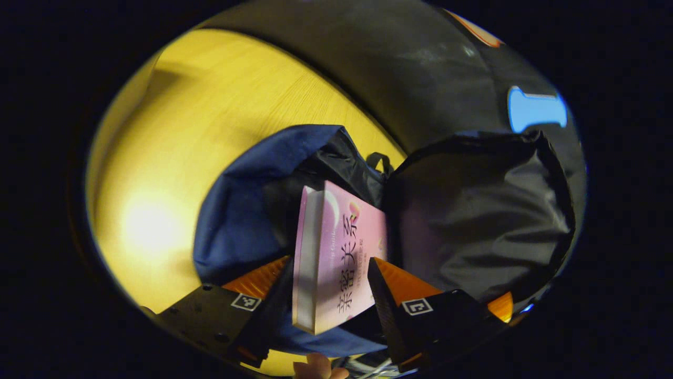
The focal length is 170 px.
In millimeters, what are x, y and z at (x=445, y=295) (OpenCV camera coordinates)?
(58, 63, 58)

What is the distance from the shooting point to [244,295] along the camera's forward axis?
0.203 ft

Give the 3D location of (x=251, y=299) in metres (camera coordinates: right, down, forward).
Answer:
(-0.043, 0.062, 0.060)

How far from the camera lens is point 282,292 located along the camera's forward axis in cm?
8.8

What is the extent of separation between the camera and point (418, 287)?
0.080 m

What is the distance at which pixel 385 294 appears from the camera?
81 millimetres

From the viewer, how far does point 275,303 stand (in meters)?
0.071

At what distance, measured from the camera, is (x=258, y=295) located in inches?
2.67

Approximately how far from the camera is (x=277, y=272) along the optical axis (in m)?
0.101

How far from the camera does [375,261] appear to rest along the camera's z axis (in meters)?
0.131

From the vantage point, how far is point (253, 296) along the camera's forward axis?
66 mm
